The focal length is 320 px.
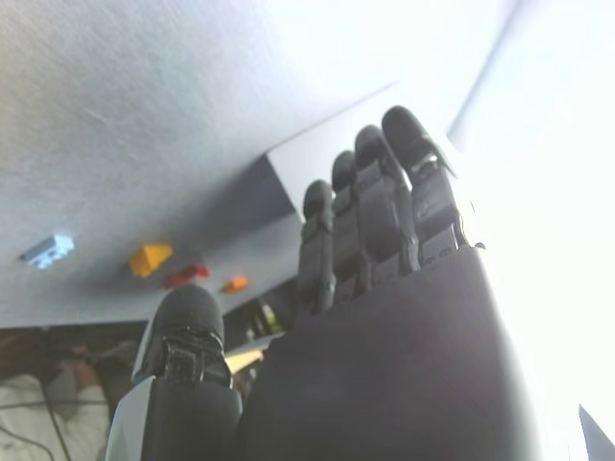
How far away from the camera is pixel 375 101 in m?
0.278

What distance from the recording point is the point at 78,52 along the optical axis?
13.8 cm

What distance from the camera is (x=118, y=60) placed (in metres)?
0.151

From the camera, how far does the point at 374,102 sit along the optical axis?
278mm

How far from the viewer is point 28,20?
4.67 inches

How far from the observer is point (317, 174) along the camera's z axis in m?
0.269

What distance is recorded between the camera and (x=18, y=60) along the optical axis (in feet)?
0.423

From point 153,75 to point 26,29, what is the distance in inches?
2.10

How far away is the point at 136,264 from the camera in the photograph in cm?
33.7

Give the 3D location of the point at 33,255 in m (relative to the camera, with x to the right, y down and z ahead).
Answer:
(-0.233, 0.008, 0.244)

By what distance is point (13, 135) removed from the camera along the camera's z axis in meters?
0.158

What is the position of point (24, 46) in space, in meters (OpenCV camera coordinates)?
(-0.126, -0.083, 0.126)

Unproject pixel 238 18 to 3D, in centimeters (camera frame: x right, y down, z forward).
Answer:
(-4.6, -11.7, 16.1)
